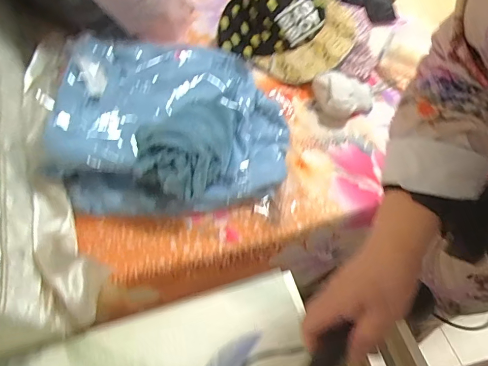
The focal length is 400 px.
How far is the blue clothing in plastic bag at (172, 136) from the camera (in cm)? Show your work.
Endpoints: (42, 125), (287, 125)
Actual span ≈ 37.6 cm
Apparent span = 287 - 42 = 245 px
Distance = focal length × actual span / apparent span = 400 × 37.6 / 245 = 61.4 cm
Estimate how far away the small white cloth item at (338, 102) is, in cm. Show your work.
Endpoints: (313, 98), (373, 98)
Actual span ≈ 10.4 cm
Apparent span = 373 - 313 = 60 px
Distance = focal length × actual span / apparent span = 400 × 10.4 / 60 = 69.3 cm
